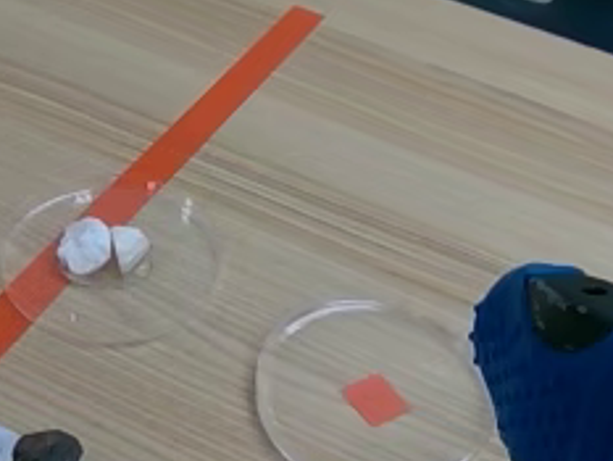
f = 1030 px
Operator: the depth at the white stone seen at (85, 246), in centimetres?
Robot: 42.1
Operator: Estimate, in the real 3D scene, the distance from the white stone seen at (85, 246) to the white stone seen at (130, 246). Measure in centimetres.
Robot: 1.8
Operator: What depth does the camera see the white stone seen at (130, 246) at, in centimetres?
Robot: 42.6
